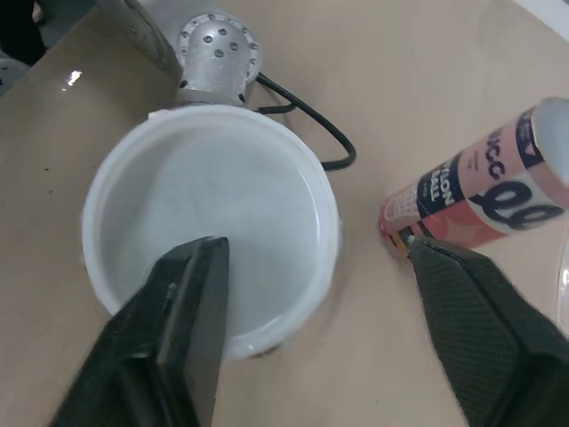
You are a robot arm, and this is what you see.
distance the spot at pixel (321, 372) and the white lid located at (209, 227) 17.8 cm
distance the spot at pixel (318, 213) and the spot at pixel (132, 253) 5.4 cm
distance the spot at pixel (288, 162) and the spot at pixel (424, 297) 5.4 cm
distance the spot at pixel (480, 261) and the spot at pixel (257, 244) 5.9 cm
